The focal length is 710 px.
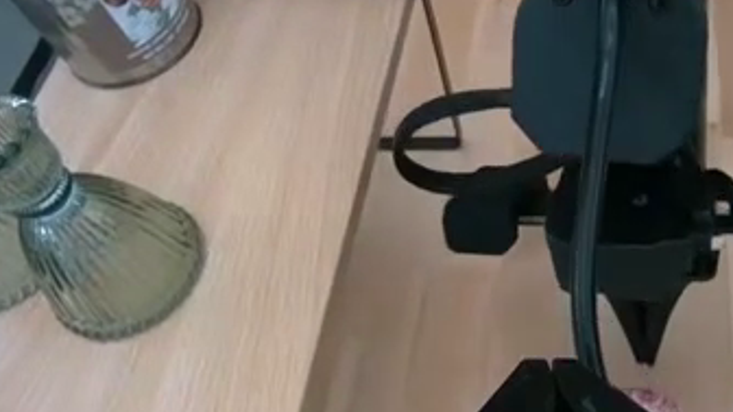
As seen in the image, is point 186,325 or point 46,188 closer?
point 46,188

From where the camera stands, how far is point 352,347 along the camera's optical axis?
0.44 metres

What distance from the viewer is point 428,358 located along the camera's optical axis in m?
0.42

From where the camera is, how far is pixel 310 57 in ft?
1.25

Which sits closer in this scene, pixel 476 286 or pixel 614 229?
pixel 614 229

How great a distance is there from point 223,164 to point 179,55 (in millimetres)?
85

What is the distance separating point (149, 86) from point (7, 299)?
132 millimetres

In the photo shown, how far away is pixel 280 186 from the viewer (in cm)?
33.7

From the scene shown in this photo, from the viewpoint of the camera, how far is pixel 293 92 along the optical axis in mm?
369

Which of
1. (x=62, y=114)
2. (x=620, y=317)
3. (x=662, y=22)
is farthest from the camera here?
(x=62, y=114)

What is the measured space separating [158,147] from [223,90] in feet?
0.14

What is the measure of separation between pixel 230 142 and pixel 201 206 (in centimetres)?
3.7

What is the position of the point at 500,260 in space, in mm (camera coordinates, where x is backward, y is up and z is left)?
(-448, -35, -87)

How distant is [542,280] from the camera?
431mm

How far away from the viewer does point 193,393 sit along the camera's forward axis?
28.6 cm

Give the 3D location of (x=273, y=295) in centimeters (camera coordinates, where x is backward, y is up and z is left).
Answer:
(-30.3, -3.8, 3.8)

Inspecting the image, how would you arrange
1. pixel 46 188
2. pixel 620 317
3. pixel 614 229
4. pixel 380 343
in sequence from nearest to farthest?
pixel 614 229 < pixel 46 188 < pixel 620 317 < pixel 380 343

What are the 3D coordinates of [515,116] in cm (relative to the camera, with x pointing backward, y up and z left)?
(-23.2, 2.9, -5.0)

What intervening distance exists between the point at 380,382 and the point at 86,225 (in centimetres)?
20.0

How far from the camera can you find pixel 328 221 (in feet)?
1.04

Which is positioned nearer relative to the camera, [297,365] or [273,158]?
[297,365]

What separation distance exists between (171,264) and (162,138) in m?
0.09

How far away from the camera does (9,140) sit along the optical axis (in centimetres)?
26.1
